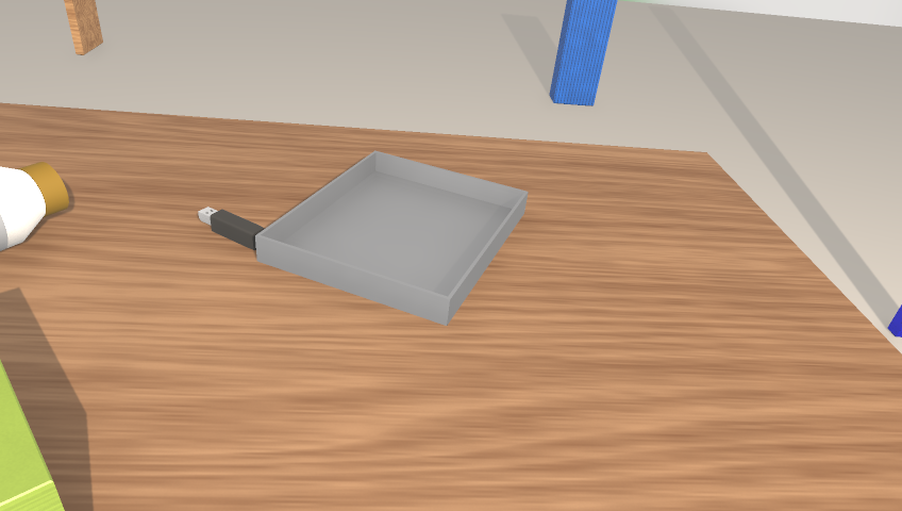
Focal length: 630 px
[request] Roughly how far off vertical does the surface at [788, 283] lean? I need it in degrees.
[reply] 90 degrees
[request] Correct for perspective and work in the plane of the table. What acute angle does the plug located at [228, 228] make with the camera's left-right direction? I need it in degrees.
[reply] 30 degrees
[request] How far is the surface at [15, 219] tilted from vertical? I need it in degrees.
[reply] 1 degree
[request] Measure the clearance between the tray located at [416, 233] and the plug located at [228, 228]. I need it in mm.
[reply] 6 millimetres
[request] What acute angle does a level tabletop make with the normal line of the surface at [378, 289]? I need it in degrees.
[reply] 0 degrees
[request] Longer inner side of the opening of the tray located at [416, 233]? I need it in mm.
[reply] 140 millimetres
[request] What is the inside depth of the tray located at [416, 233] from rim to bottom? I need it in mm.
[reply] 15 millimetres
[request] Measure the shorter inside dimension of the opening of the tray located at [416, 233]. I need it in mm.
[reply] 117 millimetres
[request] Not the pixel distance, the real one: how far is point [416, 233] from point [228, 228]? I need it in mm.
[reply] 116 millimetres
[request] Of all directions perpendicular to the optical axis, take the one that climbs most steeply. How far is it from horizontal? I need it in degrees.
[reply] 57 degrees
